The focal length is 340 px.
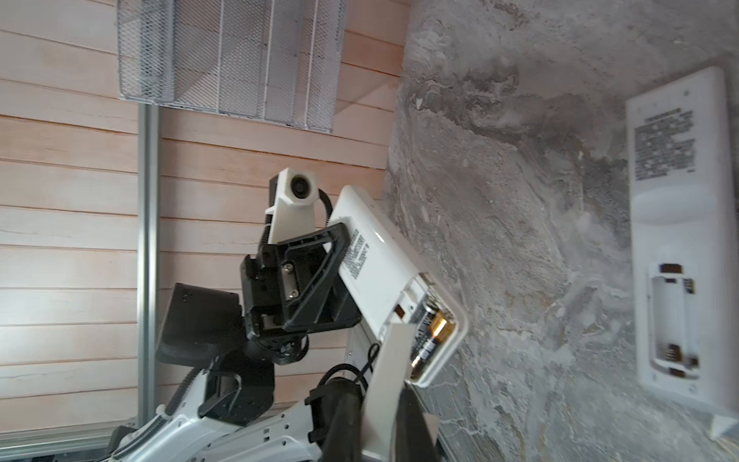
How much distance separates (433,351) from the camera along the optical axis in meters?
0.174

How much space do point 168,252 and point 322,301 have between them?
1.783ft

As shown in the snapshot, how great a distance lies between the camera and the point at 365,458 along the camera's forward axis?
0.265 ft

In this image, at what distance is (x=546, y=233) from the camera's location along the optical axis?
1.007ft

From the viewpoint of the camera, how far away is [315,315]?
255mm

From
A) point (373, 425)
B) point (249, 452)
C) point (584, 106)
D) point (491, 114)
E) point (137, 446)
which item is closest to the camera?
point (373, 425)

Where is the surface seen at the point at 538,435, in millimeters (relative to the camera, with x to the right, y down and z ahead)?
(152, 171, 306)

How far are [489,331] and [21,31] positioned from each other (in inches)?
30.81

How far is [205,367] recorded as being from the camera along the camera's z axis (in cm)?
32.3

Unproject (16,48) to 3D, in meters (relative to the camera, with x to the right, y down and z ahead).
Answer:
(-0.542, -0.264, 0.513)

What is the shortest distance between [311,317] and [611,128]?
0.875 ft

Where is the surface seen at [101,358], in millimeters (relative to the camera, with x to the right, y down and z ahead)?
(-524, 233, 671)

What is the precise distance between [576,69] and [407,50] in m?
0.386

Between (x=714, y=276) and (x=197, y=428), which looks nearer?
(x=714, y=276)

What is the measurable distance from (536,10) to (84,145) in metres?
0.700

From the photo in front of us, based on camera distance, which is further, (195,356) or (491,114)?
(491,114)

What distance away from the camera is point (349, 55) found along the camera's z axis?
0.661 meters

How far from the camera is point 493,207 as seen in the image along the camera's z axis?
1.230 feet

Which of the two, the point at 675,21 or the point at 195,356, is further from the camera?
the point at 195,356

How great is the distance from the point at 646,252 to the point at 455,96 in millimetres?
312

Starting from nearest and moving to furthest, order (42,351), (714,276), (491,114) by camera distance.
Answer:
(714,276) < (491,114) < (42,351)

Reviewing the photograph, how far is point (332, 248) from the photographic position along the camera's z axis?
0.772 feet

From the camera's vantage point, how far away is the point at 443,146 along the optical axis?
48.1 centimetres
